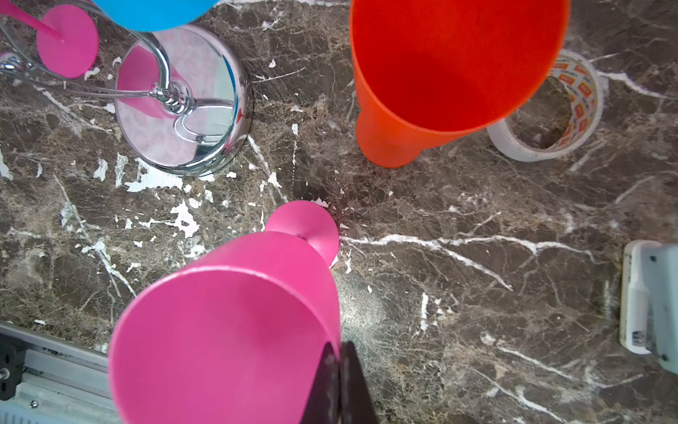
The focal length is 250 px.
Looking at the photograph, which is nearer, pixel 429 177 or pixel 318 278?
pixel 318 278

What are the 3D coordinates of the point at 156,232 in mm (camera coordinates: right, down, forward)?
(-213, 22, 286)

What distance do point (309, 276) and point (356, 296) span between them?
194 mm

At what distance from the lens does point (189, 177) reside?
27.9 cm

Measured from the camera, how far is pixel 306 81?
0.265 meters

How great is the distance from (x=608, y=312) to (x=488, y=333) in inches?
4.78

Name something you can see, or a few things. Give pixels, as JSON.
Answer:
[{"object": "pink wine glass", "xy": [230, 337]}]

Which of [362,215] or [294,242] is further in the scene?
[362,215]

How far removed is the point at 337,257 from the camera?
0.273 meters

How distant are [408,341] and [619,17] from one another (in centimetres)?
36.5

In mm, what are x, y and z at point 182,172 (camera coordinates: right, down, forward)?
(-168, -39, 265)

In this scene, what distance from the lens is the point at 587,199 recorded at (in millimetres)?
252

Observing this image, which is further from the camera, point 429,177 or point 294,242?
point 429,177

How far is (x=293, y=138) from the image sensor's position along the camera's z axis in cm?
26.9

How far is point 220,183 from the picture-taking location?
0.278 meters

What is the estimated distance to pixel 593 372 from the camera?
0.853 feet

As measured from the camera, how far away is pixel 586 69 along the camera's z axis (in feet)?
0.739

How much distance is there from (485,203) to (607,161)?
0.122 metres
